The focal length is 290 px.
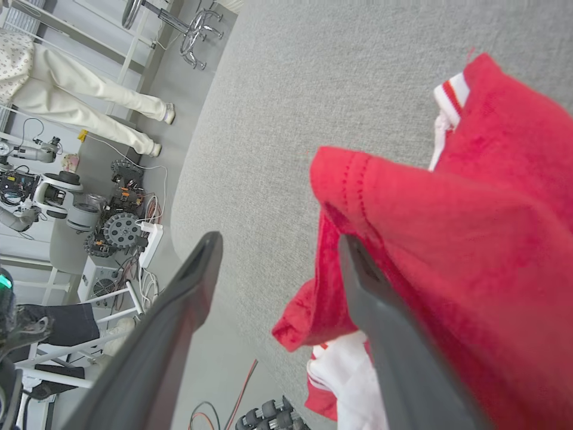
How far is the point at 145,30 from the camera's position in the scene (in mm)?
2401

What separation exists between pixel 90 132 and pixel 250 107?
1.95m

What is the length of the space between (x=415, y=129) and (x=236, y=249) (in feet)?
0.62

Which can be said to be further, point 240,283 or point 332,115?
point 240,283

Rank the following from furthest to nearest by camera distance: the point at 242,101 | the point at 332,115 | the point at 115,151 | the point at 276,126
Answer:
the point at 115,151 > the point at 242,101 > the point at 276,126 > the point at 332,115

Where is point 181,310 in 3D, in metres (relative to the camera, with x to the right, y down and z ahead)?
(-0.026, 0.023, 0.070)

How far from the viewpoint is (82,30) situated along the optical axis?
213.6 centimetres

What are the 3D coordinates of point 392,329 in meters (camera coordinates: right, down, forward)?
(0.025, 0.027, 0.071)

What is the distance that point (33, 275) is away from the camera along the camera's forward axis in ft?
6.96

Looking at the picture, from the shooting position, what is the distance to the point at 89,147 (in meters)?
1.87

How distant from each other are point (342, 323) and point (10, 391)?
250 millimetres

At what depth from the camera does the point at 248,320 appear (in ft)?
0.83

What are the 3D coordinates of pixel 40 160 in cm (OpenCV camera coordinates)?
(-144.0, -32.0, 160.0)

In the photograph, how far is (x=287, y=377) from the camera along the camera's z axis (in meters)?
0.21

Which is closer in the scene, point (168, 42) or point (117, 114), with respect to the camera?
point (117, 114)

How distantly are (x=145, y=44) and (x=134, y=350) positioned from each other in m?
3.04

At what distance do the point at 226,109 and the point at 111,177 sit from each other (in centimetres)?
185.7

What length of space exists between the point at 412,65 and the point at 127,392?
7.74 inches

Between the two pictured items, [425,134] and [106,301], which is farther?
[106,301]

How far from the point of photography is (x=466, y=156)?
12.1 centimetres

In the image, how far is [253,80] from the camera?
323 millimetres

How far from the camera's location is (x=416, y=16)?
0.581ft

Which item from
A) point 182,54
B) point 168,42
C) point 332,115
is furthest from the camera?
point 168,42
